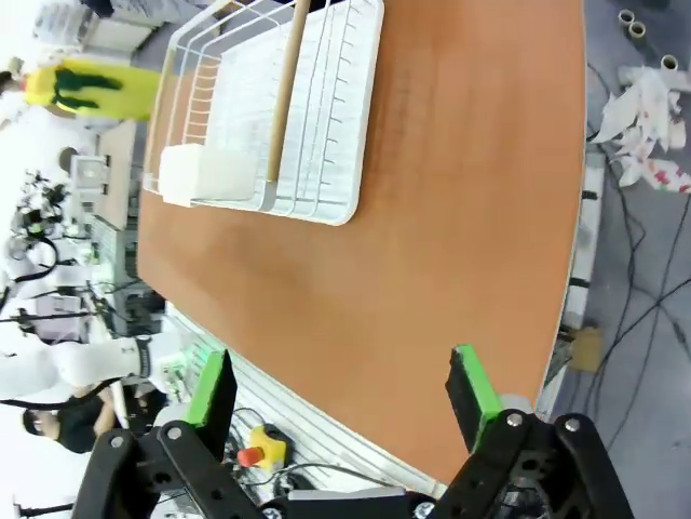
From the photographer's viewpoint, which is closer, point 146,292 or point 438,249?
point 438,249

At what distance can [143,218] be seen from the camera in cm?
111.5

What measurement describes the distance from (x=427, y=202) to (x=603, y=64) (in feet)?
3.34

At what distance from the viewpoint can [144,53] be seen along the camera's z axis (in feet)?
11.61

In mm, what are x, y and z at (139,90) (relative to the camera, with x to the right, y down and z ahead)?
(-1452, -1242, 2287)

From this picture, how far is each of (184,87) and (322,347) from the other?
0.80m

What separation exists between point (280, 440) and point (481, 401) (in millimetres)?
719

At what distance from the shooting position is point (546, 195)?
319 mm

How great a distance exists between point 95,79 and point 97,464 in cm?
287.9

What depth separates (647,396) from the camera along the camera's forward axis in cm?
85.1

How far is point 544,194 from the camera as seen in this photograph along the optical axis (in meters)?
0.32

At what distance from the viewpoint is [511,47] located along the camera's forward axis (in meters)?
0.33

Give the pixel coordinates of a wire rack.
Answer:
(270, 107)

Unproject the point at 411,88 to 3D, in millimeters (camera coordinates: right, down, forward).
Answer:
(76, -208, 419)

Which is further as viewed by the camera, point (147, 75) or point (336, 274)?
point (147, 75)

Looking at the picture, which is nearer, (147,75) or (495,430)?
(495,430)

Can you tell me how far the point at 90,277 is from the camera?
2.55 metres

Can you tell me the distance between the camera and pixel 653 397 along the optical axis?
838 millimetres
